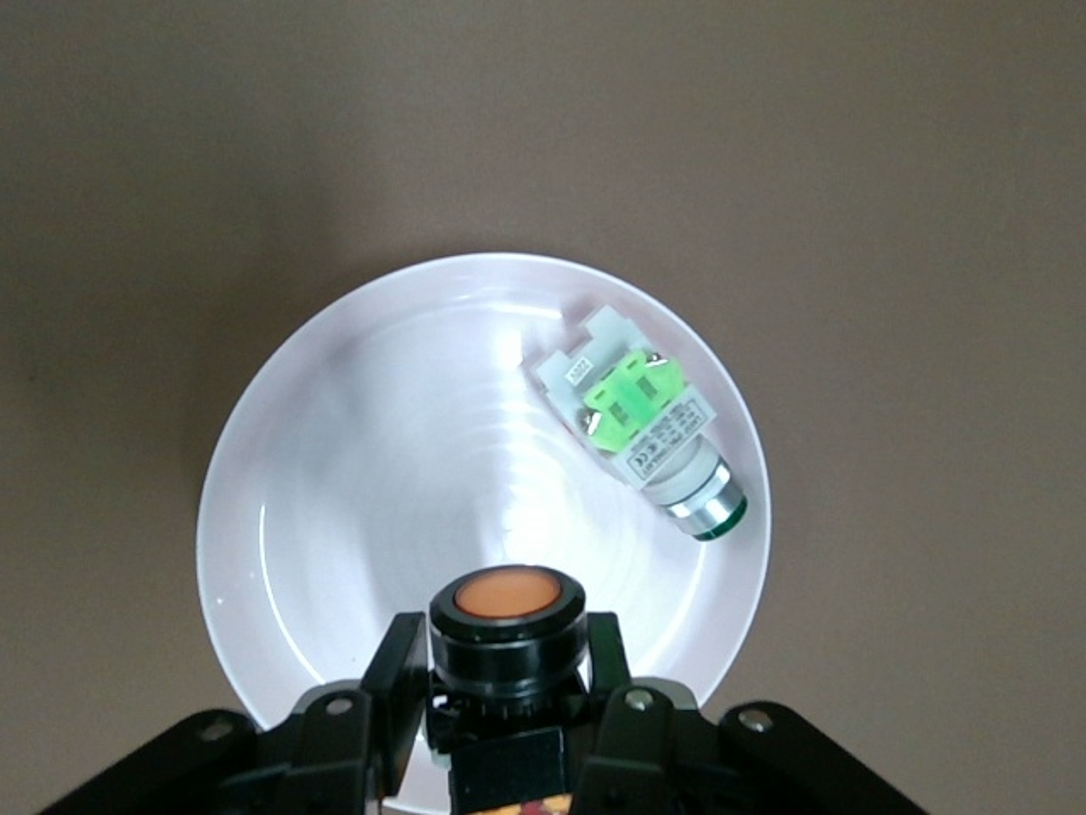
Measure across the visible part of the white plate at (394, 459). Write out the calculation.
True size ≈ 17.6 cm
Opposite edges: (202, 499), (765, 468)
Size in pixels = √((765 - 202)² + (499 - 468)²) = 564 px
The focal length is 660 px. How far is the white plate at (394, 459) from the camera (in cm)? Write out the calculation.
Distance = focal length · true size / size in pixels = 660 · 17.6 / 564 = 20.6 cm
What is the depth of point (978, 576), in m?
0.275
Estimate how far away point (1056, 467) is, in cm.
27.8
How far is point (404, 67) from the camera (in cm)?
20.2
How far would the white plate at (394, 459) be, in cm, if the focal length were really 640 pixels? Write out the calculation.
Distance = focal length · true size / size in pixels = 640 · 17.6 / 564 = 20.0 cm
